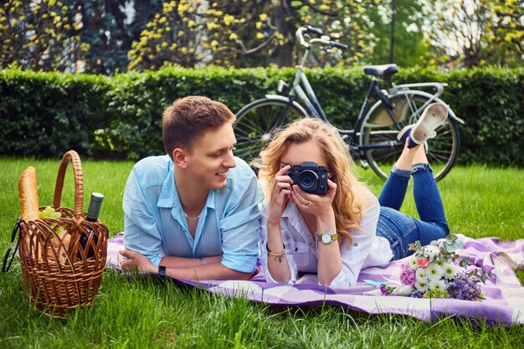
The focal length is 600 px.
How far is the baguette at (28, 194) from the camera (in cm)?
257.0
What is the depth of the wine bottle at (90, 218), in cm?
237.3
